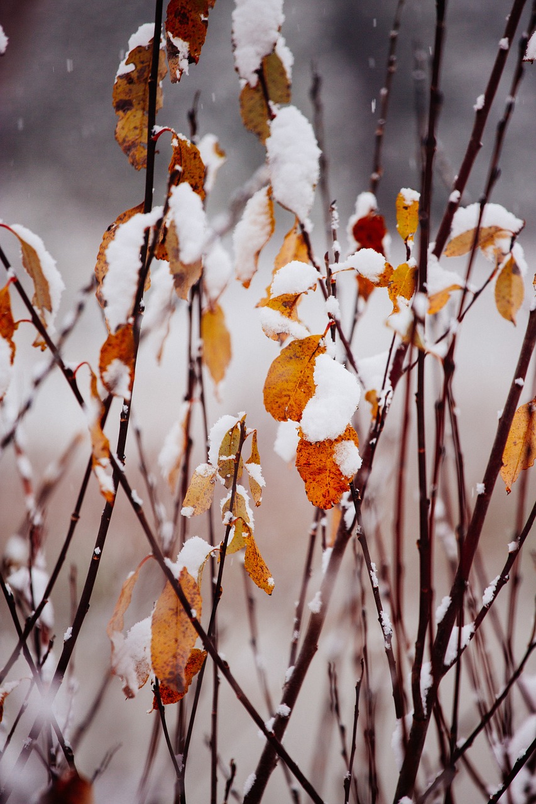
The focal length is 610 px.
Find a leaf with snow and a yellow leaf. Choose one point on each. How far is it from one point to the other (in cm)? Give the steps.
Leaf with snow: at (137, 95), depth ≈ 24.3 cm
Yellow leaf: at (119, 636), depth ≈ 23.0 cm
Offset in the image plane ≈ 21.0 cm
Depth offset = 24.3 - 23.0 = 1.3 cm
Distance = sqrt(offset in the image plane^2 + depth offset^2) = sqrt(21.0^2 + 1.3^2) = 21.0 cm
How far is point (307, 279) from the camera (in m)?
0.239
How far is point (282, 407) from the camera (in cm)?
23.2
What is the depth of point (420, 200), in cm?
25.8
